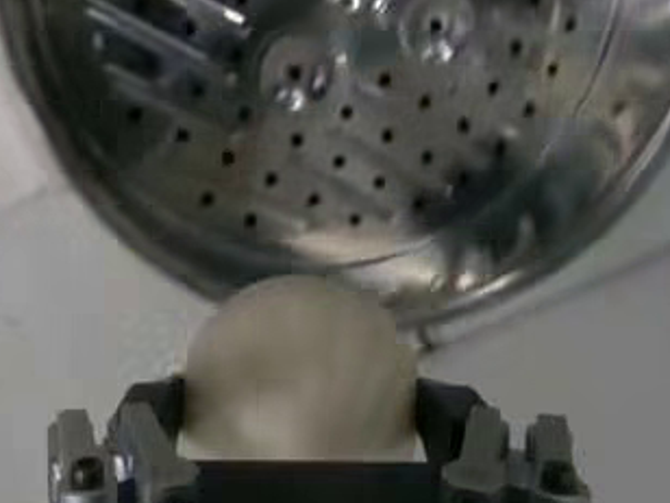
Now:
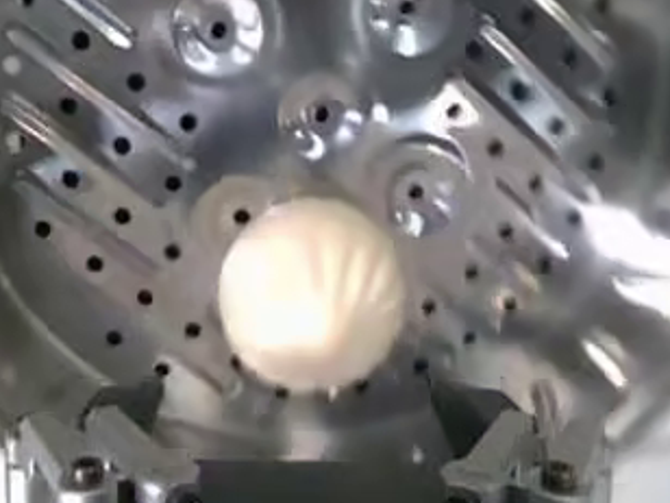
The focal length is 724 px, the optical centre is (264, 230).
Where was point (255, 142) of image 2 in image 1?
[299, 3]
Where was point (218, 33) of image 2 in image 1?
out of view
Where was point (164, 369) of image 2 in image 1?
[252, 219]
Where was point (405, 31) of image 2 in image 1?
out of view
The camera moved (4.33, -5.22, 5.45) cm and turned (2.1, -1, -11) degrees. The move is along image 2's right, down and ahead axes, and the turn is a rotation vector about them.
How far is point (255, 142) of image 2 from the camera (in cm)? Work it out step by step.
Same point in image 1: (299, 3)
Lens distortion: small
With the camera's turn undone = (299, 3) rotated by (-2.1, 1, 11) degrees = (351, 43)
Shift in y = 43 - 142 = -99 px
Pixels from centre = 43 - 230 = -187 px
Depth = (focal length * move down - pixels from centre * move ahead) / shift = (724 * (-5.22) - (-187) * 5.45) / (-99) = (-3779.28 - (-1019.15)) / (-99) = -2760.13 / (-99) = 27.9 cm
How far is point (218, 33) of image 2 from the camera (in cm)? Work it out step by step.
Same point in image 1: out of view, so can't triangulate
Estimated depth ≈ 27.1 cm
